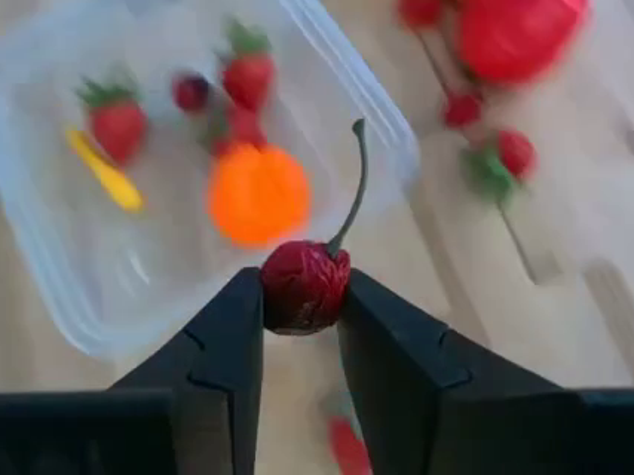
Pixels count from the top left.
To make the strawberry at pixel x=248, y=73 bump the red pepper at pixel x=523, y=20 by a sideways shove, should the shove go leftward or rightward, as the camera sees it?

Rightward

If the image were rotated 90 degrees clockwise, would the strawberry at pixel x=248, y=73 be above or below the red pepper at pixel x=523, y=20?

Above

